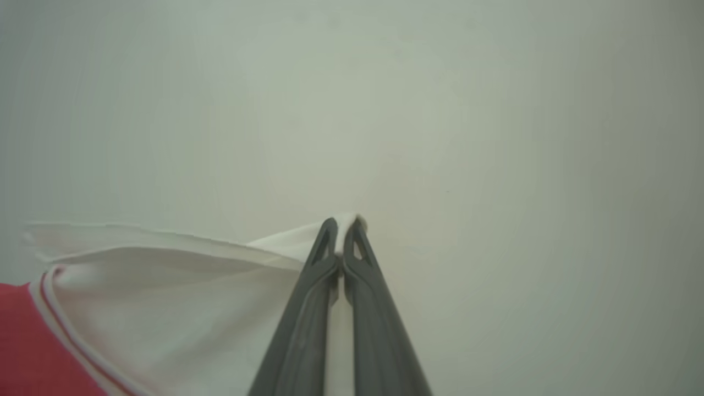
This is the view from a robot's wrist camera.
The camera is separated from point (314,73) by 0.408 metres.
